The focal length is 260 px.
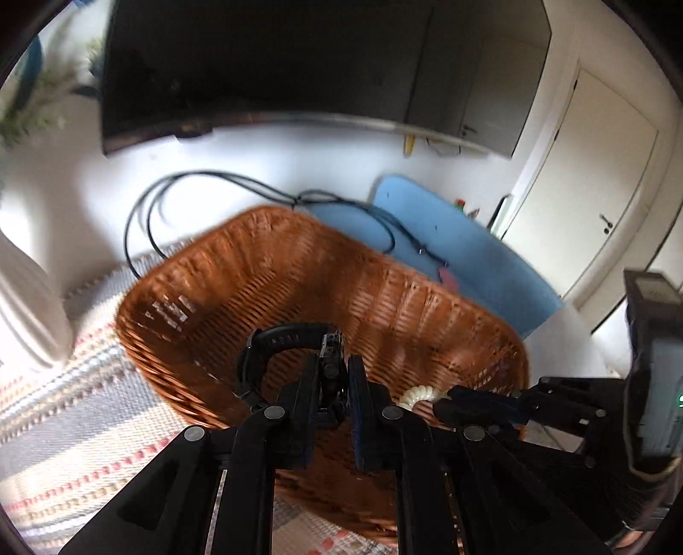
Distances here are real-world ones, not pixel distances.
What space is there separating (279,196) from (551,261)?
237.9 cm

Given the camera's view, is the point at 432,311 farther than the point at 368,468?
Yes

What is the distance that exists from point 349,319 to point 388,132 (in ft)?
1.142

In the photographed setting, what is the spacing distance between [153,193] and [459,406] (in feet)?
1.086

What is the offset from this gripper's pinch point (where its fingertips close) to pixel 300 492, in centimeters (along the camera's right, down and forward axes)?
(-1.6, 5.9, -3.4)

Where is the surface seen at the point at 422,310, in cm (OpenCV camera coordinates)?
(7.7, 1.7, 22.6)

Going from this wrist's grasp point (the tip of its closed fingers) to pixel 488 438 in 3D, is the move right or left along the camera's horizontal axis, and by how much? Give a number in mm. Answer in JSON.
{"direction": "right", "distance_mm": 47}

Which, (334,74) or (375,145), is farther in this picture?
(375,145)

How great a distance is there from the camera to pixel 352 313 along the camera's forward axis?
0.249 metres

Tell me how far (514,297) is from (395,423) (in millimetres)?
326

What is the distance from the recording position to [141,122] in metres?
0.097

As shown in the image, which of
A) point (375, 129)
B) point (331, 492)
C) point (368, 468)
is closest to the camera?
point (368, 468)

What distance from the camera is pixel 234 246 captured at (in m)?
0.224

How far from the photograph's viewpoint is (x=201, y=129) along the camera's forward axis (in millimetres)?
130

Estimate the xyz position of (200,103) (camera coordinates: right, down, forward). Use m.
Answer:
(-0.083, -0.116, 0.116)

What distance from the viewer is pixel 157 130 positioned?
0.356 ft

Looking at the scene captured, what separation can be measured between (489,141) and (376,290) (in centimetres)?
49.7

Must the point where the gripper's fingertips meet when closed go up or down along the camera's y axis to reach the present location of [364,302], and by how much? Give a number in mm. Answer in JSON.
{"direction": "up", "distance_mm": 25}

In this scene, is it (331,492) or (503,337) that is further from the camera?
(503,337)

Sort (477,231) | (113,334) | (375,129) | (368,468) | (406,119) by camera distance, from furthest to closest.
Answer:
(375,129), (477,231), (406,119), (113,334), (368,468)

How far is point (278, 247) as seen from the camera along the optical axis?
25.9 centimetres

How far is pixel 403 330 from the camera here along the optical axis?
0.236 meters

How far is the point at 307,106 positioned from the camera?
167 millimetres

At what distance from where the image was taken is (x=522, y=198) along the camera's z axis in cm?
166.5

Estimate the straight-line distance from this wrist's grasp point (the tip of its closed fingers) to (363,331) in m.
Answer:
0.109

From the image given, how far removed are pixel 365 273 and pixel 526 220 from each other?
2.262m

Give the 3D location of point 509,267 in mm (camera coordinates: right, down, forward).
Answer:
(232, -33, 296)
